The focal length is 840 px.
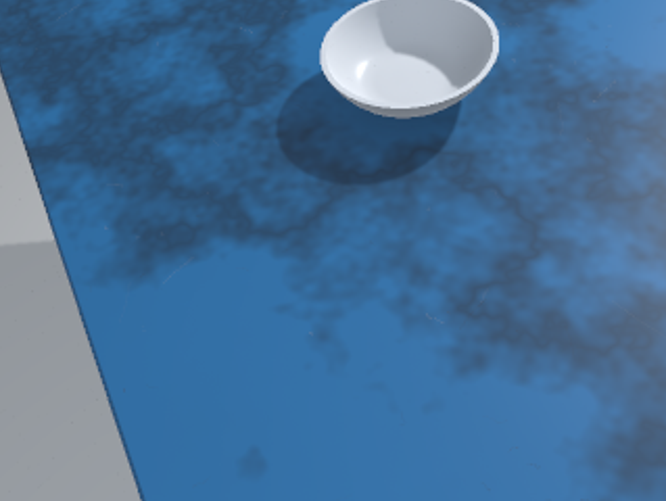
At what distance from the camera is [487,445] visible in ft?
1.074

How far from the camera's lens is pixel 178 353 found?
0.369 metres

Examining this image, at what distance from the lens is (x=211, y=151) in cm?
44.6

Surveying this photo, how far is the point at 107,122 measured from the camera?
47.0cm

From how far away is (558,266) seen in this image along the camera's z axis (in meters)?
0.377

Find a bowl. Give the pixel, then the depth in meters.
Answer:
(410,53), 0.470 meters

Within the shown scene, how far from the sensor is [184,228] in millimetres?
415

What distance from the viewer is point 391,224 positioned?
0.402 m

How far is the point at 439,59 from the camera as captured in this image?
464 mm
